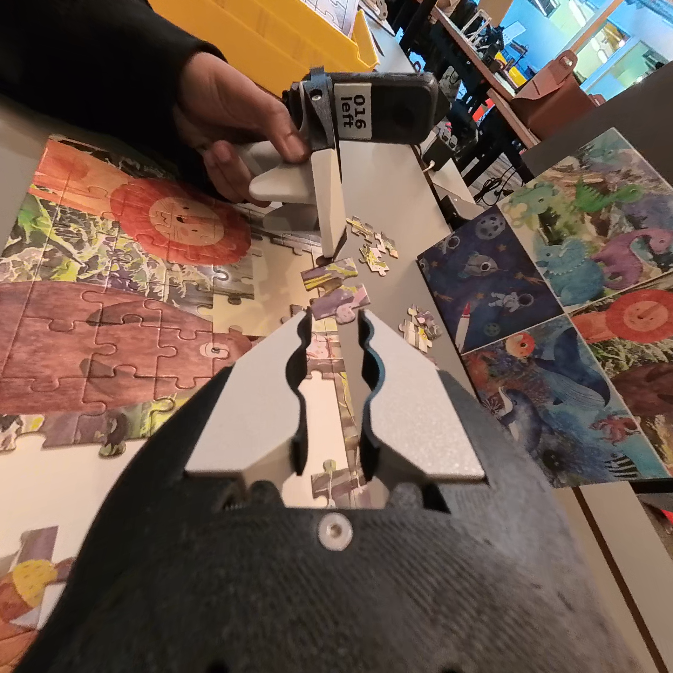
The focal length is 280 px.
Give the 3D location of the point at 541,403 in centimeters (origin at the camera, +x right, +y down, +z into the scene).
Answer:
(20.8, 6.8, 28.8)

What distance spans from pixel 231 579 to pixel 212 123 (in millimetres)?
274

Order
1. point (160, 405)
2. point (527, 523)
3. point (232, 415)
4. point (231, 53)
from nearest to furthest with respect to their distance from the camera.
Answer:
point (527, 523)
point (232, 415)
point (160, 405)
point (231, 53)

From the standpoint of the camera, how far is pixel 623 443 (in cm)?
24.6

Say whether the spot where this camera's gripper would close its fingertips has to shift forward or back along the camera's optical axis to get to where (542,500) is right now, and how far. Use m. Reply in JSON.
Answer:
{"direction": "back", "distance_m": 0.094}

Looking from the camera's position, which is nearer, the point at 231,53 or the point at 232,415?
the point at 232,415

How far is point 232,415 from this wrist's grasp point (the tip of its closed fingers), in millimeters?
89

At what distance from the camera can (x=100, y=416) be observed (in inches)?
5.85

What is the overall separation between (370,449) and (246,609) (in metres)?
0.041

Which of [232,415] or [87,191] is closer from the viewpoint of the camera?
[232,415]

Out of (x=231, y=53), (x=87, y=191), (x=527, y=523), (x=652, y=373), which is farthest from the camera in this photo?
(x=231, y=53)

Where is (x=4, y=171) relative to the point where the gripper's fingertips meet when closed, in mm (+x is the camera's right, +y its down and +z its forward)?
(-209, -90, 25)

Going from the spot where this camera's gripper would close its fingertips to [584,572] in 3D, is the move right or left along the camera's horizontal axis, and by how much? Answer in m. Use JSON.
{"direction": "right", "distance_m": 0.043}

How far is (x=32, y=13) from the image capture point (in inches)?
6.91

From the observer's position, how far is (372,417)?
0.076 meters

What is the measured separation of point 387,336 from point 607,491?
0.485 m

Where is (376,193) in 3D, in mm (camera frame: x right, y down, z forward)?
(61, -218, 430)

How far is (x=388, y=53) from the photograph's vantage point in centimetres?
78.7

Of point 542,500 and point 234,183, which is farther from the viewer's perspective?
point 234,183

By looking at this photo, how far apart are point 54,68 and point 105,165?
59 mm

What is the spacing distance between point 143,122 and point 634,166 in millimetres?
431

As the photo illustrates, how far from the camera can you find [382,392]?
0.277 ft

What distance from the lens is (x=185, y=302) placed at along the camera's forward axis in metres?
0.200

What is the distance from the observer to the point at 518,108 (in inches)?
71.72

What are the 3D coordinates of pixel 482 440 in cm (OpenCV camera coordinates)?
(3.6, 2.6, 7.0)

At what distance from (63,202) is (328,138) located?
0.591ft

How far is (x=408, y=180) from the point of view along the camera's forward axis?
51.8 cm
